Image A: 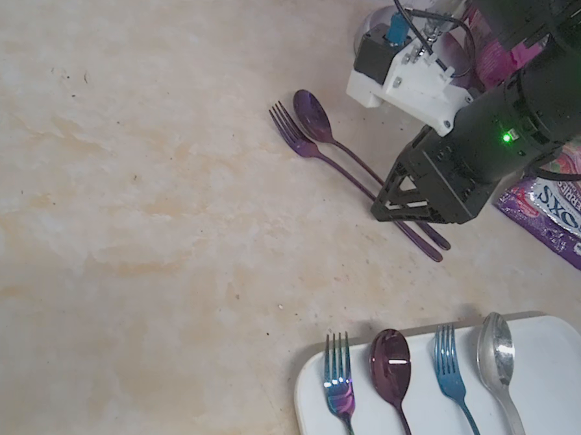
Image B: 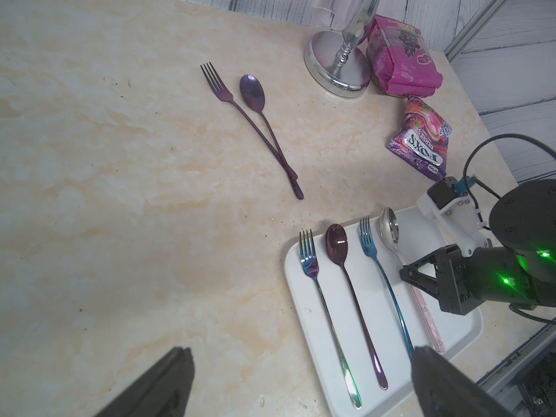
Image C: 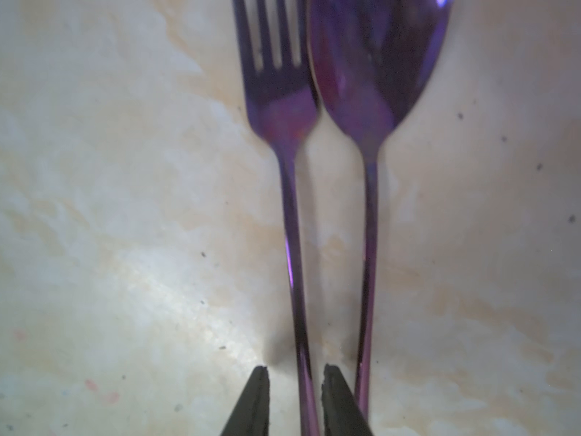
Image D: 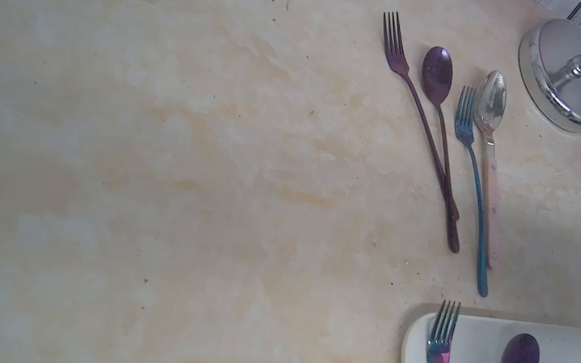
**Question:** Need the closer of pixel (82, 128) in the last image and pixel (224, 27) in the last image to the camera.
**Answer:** pixel (82, 128) in the last image

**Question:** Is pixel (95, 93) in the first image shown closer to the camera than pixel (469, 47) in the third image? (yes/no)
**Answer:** no

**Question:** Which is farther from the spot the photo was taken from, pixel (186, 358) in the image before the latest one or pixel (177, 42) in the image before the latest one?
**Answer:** pixel (186, 358) in the image before the latest one

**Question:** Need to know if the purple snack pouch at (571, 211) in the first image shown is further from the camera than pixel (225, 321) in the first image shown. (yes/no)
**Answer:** yes

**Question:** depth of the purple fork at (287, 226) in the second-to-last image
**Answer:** 9.0 cm

